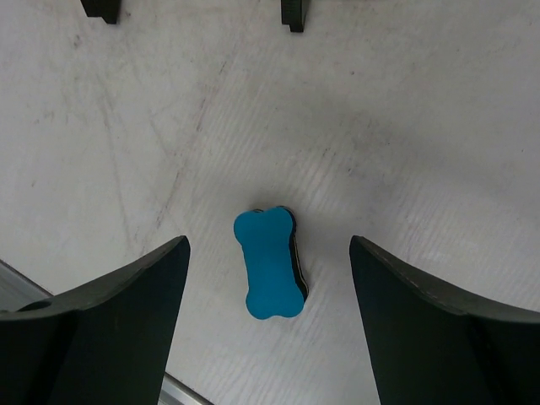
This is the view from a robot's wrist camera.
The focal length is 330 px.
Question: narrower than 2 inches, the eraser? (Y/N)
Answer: Y.

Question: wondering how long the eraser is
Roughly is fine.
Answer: About 3 inches.

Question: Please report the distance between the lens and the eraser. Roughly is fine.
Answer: About 8 inches.

